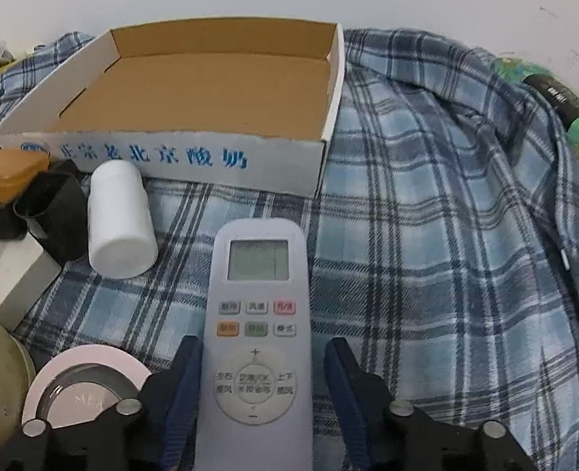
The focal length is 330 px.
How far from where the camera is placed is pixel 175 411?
0.241 feet

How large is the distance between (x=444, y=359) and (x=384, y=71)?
24.7 cm

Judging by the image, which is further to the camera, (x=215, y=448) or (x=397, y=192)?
(x=397, y=192)

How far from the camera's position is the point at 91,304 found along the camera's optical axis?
0.446ft

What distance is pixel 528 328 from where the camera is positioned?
0.396 feet

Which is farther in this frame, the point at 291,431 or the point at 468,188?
the point at 468,188

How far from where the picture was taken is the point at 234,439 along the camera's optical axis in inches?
3.57

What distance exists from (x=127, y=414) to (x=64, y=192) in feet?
0.365

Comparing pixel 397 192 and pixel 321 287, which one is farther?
pixel 397 192

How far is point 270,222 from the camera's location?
5.65 inches

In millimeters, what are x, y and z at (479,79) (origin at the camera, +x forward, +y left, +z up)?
(198, -146, 119)

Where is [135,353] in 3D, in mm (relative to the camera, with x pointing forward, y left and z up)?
(124, 66, -50)

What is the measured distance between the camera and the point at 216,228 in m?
0.161

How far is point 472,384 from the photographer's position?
0.116 m

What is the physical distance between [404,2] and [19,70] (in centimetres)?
45.5

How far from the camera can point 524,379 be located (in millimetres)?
108

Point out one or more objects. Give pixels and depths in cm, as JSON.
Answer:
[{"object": "shallow cardboard tray", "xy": [166, 155], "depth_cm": 16.2}, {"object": "blue plaid cloth", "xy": [449, 251], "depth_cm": 15.1}, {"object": "amber case", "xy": [6, 174], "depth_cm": 13.3}, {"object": "black box", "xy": [54, 214], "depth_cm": 12.3}, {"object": "white block", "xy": [14, 278], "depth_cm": 12.0}, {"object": "pink-rimmed round lid", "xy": [80, 385], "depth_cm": 9.8}]

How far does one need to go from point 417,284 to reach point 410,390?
5.0cm
